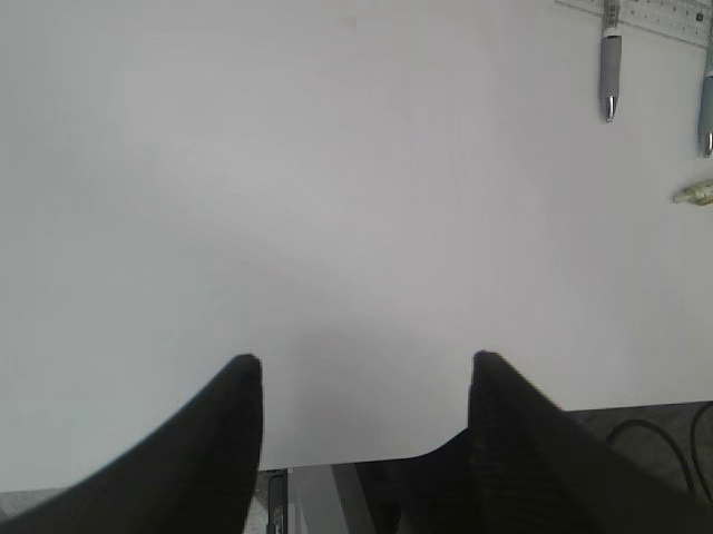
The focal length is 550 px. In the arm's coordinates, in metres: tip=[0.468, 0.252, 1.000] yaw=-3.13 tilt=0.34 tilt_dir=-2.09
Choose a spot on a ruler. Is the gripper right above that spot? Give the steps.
Ruler: pixel (676, 19)
Going straight down, the gripper lands at: (298, 270)
Error right in the image ≈ 0.259 m
Error up in the image ≈ 0.169 m
Image right, in the arm's axes = (cos(yaw), sin(yaw)) = (cos(-3.13), sin(-3.13)) = (-1.000, -0.012)
Image up, in the arm's axes = (-sin(yaw), cos(yaw)) = (0.012, -1.000)
Move = error right * image right + error up * image up = 0.259 * (-1.000, -0.012) + 0.169 * (0.012, -1.000) = (-0.257, -0.172) m
Target = tip + move = (0.468, 0.252) + (-0.257, -0.172) = (0.211, 0.080) m
Length of the move = sqrt((-0.257)^2 + (-0.172)^2) = 0.309 m
Lined up (within 0.02 m)? 0.309 >= 0.02, so no
